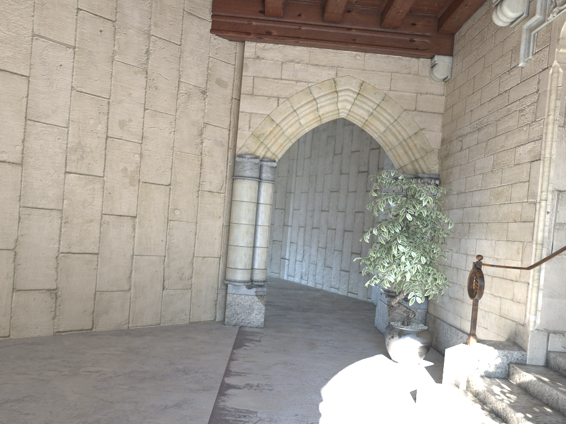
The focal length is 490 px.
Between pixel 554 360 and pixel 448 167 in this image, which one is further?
pixel 448 167

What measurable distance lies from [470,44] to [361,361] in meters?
3.07

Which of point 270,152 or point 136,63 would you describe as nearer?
point 136,63

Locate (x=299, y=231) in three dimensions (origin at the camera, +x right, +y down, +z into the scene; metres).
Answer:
(0.33, -0.06, 9.64)

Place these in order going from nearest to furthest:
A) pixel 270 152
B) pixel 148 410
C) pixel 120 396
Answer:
pixel 148 410 → pixel 120 396 → pixel 270 152

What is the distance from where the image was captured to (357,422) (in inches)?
108

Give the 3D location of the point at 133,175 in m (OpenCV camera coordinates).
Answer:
(-1.36, -0.54, 4.45)

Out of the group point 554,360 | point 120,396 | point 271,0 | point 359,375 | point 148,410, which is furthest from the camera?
point 271,0

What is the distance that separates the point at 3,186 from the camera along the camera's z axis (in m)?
3.73

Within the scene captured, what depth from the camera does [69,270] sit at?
4119 mm

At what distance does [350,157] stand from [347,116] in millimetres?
3138

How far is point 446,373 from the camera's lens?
3374 millimetres

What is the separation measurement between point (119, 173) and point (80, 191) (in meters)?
0.38

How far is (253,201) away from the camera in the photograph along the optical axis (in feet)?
16.6

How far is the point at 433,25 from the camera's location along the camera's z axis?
196 inches

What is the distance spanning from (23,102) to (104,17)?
104 centimetres

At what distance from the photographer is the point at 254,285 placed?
17.0 feet

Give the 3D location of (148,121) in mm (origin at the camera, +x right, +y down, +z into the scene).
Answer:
(-1237, -1045, 4520)

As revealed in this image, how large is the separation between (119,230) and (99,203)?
30cm

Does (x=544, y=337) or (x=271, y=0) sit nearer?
(x=544, y=337)

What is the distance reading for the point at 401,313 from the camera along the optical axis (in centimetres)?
508

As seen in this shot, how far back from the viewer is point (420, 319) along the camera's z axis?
509cm

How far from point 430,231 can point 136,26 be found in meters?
3.13
